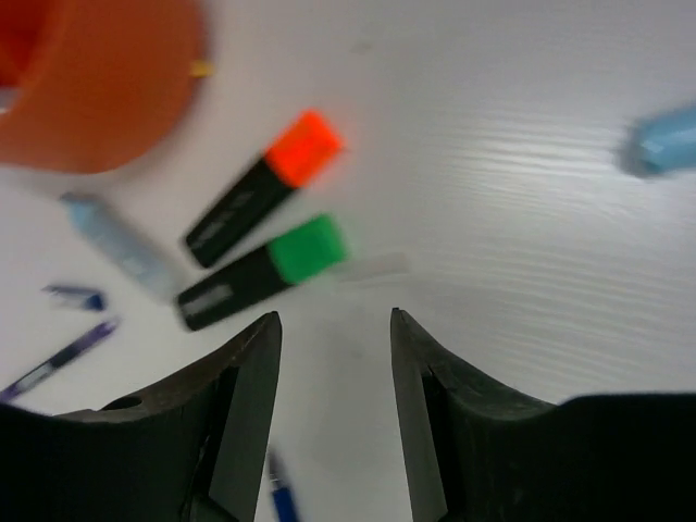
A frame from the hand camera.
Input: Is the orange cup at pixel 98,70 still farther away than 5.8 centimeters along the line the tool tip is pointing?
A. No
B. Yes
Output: B
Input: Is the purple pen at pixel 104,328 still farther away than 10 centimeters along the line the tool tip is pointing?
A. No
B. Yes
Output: A
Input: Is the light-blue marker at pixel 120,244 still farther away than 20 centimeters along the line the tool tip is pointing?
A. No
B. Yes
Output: A
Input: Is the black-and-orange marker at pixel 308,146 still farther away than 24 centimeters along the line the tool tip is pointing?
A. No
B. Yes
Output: A
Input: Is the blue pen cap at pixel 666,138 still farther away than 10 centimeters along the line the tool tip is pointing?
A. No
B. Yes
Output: A
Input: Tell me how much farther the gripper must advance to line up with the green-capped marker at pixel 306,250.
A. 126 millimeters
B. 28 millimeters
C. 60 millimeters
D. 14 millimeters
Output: C
